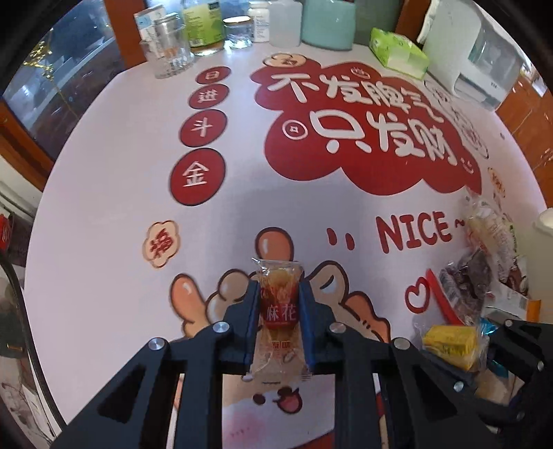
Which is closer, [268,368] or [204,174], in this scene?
[268,368]

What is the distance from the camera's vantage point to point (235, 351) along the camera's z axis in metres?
0.070

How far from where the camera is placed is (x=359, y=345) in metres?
0.066

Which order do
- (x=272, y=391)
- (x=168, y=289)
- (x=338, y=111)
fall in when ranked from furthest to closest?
(x=338, y=111), (x=168, y=289), (x=272, y=391)

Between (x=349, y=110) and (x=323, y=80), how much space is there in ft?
0.243

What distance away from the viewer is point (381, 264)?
150 millimetres

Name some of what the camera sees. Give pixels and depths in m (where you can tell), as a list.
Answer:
- white appliance (484, 69)
- green tissue pack (397, 51)
- yellow packet (449, 345)
- teal canister (328, 24)
- red label (281, 311): 0.113 m
- printed tablecloth (103, 207): 0.167 m

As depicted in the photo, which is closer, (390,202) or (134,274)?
(134,274)

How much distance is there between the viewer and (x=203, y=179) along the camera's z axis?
175 millimetres

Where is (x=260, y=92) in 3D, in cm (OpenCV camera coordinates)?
(-1.8, -17.7, 22.3)

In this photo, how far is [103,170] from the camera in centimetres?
18.5

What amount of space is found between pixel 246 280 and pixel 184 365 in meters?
0.087

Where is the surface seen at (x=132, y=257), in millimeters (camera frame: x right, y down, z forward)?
(-120, 20, 150)

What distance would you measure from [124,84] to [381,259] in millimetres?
521

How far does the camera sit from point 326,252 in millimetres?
153

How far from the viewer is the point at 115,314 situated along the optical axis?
13.2cm

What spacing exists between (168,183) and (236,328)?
0.497 feet

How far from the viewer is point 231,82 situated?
0.234m
